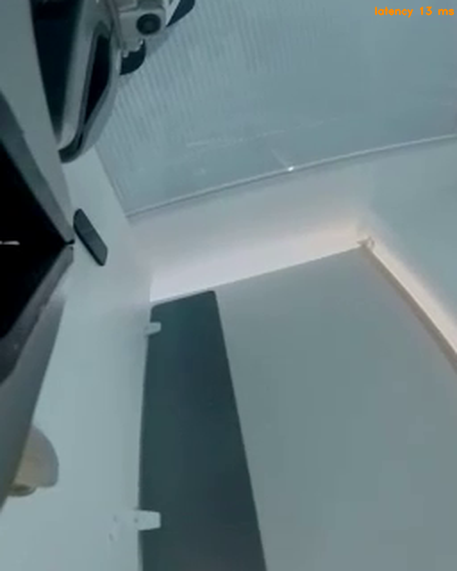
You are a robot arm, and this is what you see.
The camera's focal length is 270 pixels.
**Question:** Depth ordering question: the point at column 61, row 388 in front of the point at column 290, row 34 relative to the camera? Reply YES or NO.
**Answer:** YES

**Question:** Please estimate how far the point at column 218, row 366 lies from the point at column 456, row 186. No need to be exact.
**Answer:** Just about 145 centimetres.

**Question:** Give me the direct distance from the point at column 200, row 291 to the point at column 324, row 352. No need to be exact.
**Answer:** Around 46 centimetres.

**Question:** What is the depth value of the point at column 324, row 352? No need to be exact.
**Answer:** 88 centimetres or so.

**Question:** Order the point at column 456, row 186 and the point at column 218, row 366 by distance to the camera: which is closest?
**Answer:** The point at column 218, row 366, I think.

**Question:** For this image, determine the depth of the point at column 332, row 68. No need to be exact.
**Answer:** Depth: 72 centimetres.

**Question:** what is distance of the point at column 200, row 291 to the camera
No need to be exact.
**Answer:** 93 centimetres or so.

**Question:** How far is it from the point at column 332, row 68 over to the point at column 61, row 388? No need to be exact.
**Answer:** Around 117 centimetres, point to point.

